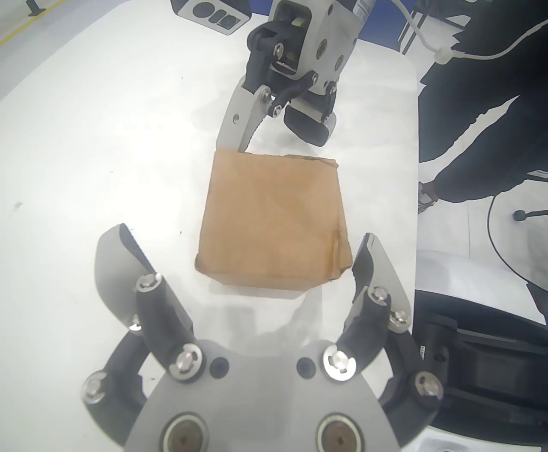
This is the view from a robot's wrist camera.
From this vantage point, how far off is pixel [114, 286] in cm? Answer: 7.2
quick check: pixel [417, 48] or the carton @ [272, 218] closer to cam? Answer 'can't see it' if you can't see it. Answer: carton @ [272, 218]
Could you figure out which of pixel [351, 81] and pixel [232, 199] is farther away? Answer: pixel [351, 81]
